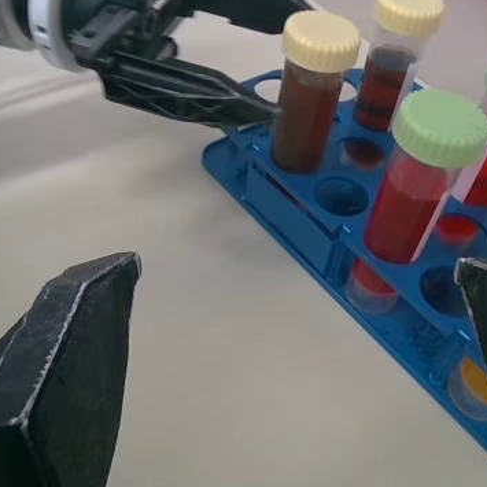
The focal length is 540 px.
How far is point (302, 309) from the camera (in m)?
0.28
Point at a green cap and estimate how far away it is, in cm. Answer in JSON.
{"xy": [439, 126], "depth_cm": 19.3}
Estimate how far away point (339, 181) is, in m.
0.28
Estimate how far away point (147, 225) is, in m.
0.30
